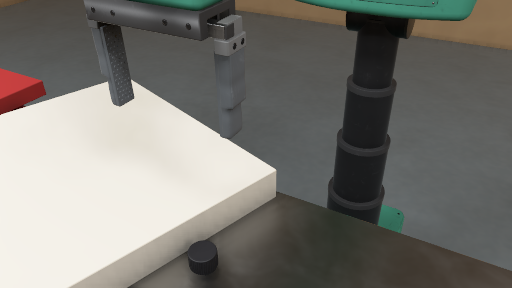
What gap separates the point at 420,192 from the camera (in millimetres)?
1964

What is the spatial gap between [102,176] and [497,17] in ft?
12.217

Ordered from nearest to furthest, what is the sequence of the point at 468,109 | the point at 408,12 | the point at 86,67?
the point at 408,12, the point at 468,109, the point at 86,67

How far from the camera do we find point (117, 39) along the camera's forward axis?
1.218 feet

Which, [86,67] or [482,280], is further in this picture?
[86,67]

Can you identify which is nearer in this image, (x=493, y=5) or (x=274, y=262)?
(x=274, y=262)

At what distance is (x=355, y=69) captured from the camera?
3.414 feet

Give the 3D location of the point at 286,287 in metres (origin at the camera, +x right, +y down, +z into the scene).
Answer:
(0.031, 0.148, 0.438)

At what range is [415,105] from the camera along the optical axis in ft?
8.798

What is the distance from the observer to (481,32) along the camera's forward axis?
3509mm

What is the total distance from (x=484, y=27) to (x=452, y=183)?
2080mm

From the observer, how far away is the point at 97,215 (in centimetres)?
46.7

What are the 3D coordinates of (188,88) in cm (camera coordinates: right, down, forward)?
(-46.6, -38.3, 293.6)

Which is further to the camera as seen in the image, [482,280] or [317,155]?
[317,155]

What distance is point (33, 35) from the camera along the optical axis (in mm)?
3941

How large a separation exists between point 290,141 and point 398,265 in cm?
189.2

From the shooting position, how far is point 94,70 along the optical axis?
3225 millimetres

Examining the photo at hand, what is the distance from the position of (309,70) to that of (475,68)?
1.232m

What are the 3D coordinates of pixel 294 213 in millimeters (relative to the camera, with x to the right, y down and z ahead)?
(48, 87, 532)

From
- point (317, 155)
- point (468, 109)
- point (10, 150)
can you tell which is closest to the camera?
point (10, 150)

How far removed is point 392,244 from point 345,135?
26.22 inches

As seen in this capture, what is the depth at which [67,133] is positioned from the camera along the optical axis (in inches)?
24.21

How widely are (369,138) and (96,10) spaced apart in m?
0.875
